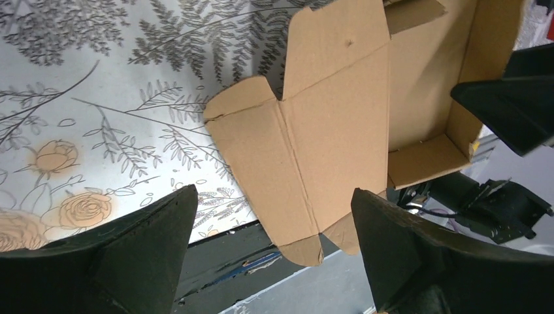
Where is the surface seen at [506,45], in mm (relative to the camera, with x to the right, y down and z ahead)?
(173, -87, 211)

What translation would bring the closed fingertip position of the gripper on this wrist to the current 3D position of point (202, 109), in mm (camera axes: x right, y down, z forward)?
(-46, -51, 30)

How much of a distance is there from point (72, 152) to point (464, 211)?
0.502 meters

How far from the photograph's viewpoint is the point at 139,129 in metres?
0.162

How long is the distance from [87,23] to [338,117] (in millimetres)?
158

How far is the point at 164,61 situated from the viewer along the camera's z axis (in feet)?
0.498

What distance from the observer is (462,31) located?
8.97 inches

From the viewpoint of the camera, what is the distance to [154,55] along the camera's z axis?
147 mm

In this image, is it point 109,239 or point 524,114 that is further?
point 524,114

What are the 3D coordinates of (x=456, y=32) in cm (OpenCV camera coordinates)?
(14.6, -10.4, 22.7)

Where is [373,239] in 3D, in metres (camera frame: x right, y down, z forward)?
(0.040, 0.033, 0.117)

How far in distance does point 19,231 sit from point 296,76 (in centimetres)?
17.8

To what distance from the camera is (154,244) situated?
98 millimetres

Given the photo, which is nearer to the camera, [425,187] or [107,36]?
[107,36]

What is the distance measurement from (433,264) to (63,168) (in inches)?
6.89

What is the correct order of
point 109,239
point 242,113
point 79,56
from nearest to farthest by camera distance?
point 109,239 → point 79,56 → point 242,113

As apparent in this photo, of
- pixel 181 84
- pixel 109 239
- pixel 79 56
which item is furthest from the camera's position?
pixel 181 84

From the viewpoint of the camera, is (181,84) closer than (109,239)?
No

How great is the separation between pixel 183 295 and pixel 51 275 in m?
0.235

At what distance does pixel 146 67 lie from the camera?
14.8cm

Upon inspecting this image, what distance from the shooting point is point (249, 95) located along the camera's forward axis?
17.8 centimetres

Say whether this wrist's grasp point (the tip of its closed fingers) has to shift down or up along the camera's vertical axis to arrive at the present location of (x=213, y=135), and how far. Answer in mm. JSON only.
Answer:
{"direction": "up", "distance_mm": 35}

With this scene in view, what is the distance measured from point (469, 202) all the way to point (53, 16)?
52.0cm

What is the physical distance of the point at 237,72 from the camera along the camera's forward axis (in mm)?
181

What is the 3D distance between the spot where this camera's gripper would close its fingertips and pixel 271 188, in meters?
0.083

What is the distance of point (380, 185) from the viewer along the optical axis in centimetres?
28.5

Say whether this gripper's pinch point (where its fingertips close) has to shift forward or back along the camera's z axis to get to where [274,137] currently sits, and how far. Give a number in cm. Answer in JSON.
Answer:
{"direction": "forward", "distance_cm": 4.9}
